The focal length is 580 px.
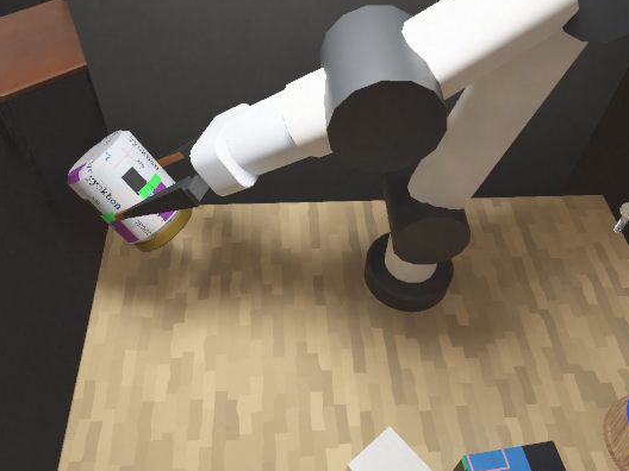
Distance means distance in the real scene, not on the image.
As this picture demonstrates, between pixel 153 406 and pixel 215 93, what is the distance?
0.430 meters

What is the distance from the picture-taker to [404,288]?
2.351ft

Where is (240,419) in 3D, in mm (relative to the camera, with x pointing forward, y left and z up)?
(641, 83, -205)

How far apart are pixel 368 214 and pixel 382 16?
0.434 meters

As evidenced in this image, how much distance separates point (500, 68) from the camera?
497 mm

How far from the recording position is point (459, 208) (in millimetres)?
620

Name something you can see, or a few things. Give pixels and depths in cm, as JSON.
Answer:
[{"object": "jar", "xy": [123, 187], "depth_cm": 57.6}]

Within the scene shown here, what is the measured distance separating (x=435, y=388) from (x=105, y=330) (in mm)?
404

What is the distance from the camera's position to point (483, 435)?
640 millimetres

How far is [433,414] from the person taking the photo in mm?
653

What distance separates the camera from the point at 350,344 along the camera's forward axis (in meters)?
0.705

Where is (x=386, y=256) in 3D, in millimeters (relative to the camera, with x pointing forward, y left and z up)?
(728, -91, -26)

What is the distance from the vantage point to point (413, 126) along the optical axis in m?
0.407

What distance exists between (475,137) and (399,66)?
18.4 cm

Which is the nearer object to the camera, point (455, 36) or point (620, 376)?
point (455, 36)

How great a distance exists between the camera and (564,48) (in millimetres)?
465
